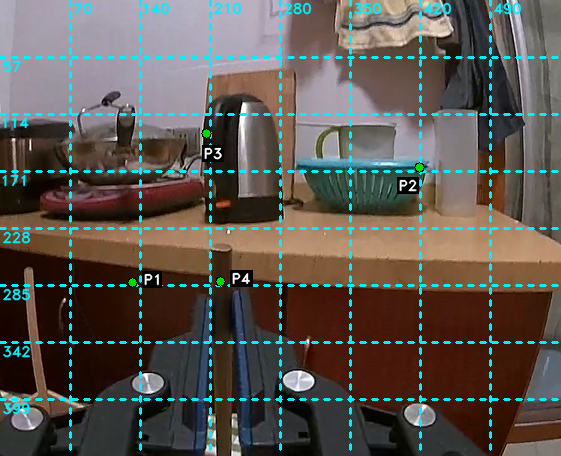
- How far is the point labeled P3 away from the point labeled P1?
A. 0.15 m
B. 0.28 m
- B.
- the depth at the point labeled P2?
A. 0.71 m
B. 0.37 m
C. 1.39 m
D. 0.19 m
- A.
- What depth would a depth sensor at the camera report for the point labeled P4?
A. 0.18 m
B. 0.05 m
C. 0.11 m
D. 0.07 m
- C.
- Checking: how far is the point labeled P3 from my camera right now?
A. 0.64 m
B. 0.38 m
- A.
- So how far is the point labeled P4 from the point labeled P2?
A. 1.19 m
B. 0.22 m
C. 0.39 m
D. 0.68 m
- D.
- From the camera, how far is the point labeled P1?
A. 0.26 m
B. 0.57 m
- B.
